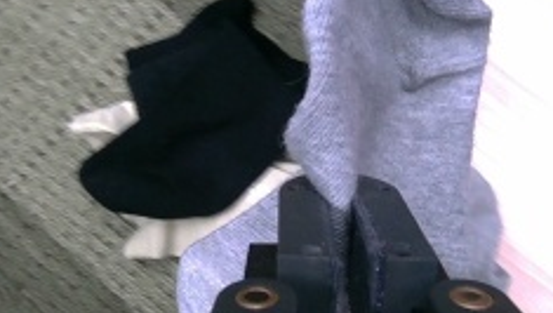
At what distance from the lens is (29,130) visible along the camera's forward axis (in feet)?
1.145

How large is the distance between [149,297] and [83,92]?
144 millimetres

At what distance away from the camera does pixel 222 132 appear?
1.004ft

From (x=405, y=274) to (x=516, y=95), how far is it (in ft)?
0.933

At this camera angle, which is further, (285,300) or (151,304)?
(151,304)

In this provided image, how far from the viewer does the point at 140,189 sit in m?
0.288

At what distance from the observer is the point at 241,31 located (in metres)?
0.317

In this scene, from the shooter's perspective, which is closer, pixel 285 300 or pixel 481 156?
pixel 285 300

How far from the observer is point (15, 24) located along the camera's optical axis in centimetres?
36.8

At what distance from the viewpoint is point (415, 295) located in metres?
0.077

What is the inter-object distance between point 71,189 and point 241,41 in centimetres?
14.7

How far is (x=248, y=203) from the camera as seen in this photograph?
0.300 metres

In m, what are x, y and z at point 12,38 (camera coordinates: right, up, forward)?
(-0.184, 0.082, 0.366)

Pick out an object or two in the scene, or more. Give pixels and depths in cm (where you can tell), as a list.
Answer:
- black sock (191,116): 29.9 cm
- grey sock (391,55)
- cream sock (161,231): 30.9 cm

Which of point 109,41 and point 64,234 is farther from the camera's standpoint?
point 109,41

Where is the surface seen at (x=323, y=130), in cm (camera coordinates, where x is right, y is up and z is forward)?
(0.9, 0.5, 10.3)

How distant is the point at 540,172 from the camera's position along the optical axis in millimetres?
310

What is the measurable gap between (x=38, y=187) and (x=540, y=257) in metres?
0.320
